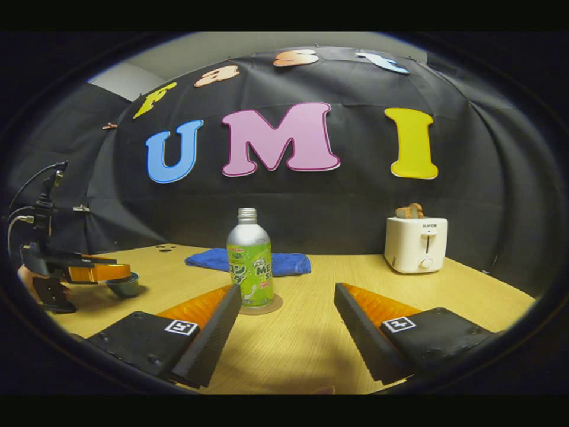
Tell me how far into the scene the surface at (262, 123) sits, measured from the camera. 53.3 centimeters
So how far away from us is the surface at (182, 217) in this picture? 64.6 centimeters
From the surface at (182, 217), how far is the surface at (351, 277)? 61.4 centimeters
